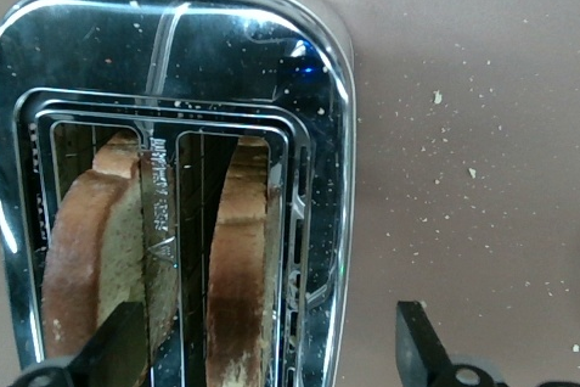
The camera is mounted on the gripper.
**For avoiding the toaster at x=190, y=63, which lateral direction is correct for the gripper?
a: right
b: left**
a

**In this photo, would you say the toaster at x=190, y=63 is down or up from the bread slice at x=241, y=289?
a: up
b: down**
a

